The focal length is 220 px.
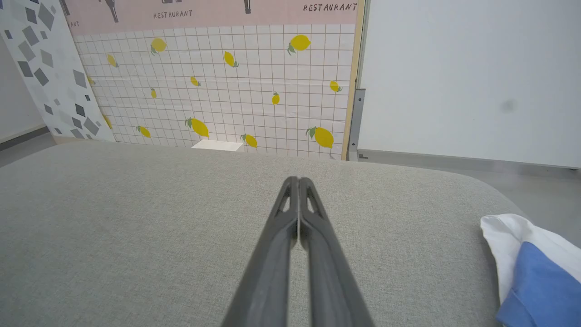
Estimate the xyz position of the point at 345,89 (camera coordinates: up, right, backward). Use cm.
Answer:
(27.7, 20.4, -84.7)

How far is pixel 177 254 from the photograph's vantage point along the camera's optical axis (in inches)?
10.31

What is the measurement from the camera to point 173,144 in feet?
3.824

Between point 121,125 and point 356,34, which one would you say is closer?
point 356,34

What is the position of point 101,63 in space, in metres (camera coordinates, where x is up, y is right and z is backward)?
(0.467, -0.897, -1.027)

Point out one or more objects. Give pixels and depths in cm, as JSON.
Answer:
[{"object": "garment", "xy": [526, 254], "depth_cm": 21.8}]

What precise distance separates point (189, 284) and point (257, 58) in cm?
82.5

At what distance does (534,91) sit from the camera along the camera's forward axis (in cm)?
83.8

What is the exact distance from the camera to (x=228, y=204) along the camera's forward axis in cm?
33.5

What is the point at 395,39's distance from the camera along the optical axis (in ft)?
2.843

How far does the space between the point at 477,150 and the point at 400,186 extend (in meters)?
0.906

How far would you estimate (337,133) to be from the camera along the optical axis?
0.937 metres

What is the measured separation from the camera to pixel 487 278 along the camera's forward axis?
0.783 ft

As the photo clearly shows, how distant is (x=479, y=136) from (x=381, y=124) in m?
0.418

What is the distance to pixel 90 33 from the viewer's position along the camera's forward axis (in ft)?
3.152

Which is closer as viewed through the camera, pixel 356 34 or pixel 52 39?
pixel 356 34

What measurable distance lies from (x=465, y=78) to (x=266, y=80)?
2.600ft

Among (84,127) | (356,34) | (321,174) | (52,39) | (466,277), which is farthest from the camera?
(84,127)
